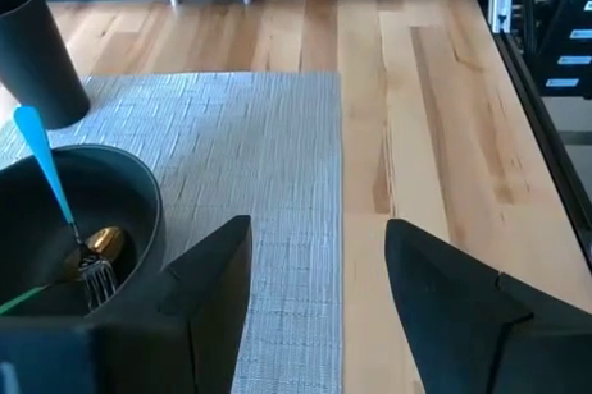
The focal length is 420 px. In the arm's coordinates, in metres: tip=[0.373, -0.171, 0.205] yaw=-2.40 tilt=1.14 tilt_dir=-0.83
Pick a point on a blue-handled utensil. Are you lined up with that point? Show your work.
Blue-handled utensil: pixel (45, 169)
Going straight down, the gripper lands: below the picture
Offset right in the picture ≈ -0.190 m
Offset up in the picture ≈ 0.150 m
Picture right, in the arm's axes = (cos(yaw), sin(yaw)) = (cos(-2.40), sin(-2.40)) = (-0.737, -0.675)
Picture up, in the arm's axes = (-sin(yaw), cos(yaw)) = (0.675, -0.737)
Move = offset right * picture right + offset up * picture up = -0.190 * (-0.737, -0.675) + 0.150 * (0.675, -0.737) = (0.241, 0.018) m
Goal = tip + move = (0.373, -0.171) + (0.241, 0.018) = (0.614, -0.153) m
Distance to move = sqrt(0.241^2 + 0.018^2) = 0.242 m
Lined up (within 0.02 m)? 0.242 >= 0.02, so no
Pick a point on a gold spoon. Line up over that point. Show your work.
Gold spoon: pixel (101, 244)
Going straight down, the gripper lands: below the picture
Offset right in the picture ≈ -0.154 m
Offset up in the picture ≈ 0.115 m
Picture right, in the arm's axes = (cos(yaw), sin(yaw)) = (cos(-2.40), sin(-2.40)) = (-0.737, -0.675)
Picture up, in the arm's axes = (-sin(yaw), cos(yaw)) = (0.675, -0.737)
Move = offset right * picture right + offset up * picture up = -0.154 * (-0.737, -0.675) + 0.115 * (0.675, -0.737) = (0.191, 0.019) m
Goal = tip + move = (0.373, -0.171) + (0.191, 0.019) = (0.564, -0.152) m
Distance to move = sqrt(0.191^2 + 0.019^2) = 0.192 m
Lined up to begin with (within 0.02 m)? 0.192 >= 0.02, so no
